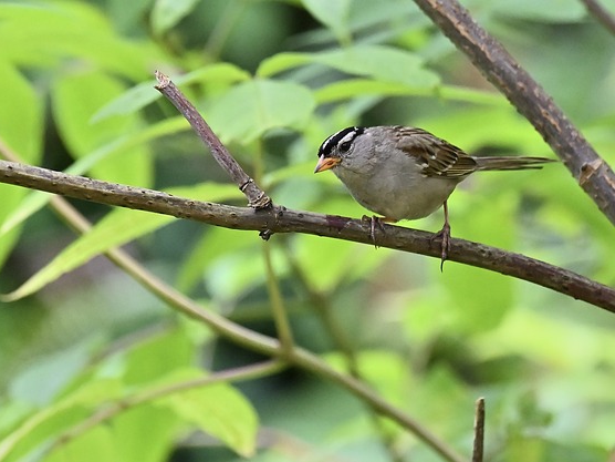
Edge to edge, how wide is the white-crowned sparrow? 66 millimeters
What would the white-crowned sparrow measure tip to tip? 166 millimeters
